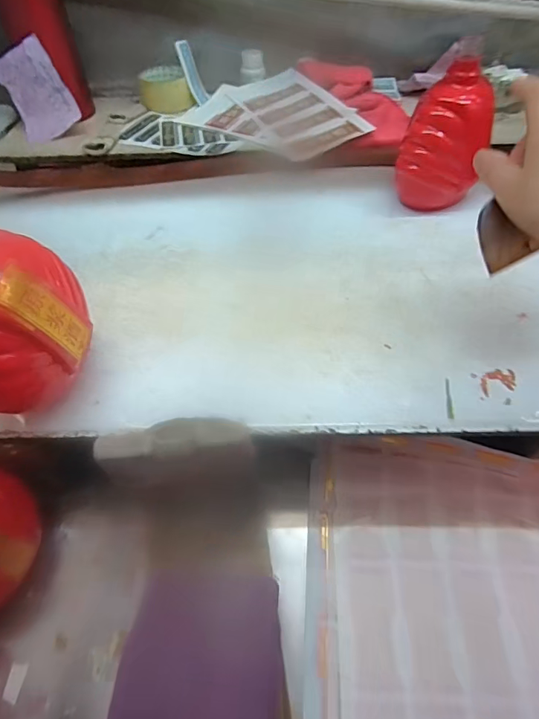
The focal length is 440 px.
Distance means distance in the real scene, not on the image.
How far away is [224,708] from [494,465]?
0.326 meters

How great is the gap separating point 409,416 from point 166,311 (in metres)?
0.261

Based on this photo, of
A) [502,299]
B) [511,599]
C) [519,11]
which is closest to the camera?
[511,599]

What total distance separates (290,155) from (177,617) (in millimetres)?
549

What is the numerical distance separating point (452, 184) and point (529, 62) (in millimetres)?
423

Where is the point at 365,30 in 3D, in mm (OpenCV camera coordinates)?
(148, -506, 677)

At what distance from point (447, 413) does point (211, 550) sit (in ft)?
0.786

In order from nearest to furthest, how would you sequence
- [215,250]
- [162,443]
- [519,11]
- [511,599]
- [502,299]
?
[162,443], [511,599], [502,299], [215,250], [519,11]

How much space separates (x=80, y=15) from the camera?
706 mm

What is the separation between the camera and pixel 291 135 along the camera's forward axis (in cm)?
61.8

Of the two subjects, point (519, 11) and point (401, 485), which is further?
point (519, 11)

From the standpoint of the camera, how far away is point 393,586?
412 millimetres

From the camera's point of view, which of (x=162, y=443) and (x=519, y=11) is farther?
(x=519, y=11)

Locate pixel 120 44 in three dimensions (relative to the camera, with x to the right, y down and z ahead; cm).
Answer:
(-25.0, -52.9, 74.6)

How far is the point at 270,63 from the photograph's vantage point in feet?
2.364

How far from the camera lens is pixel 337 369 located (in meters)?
0.406

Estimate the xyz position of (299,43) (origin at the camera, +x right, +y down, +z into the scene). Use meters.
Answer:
(0.048, -0.499, 0.697)

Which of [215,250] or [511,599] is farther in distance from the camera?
[215,250]

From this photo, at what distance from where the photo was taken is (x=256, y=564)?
39.7 centimetres

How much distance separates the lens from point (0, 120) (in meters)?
0.709

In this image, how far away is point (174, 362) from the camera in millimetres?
421

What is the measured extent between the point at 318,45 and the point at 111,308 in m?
0.558

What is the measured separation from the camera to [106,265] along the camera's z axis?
0.503 meters
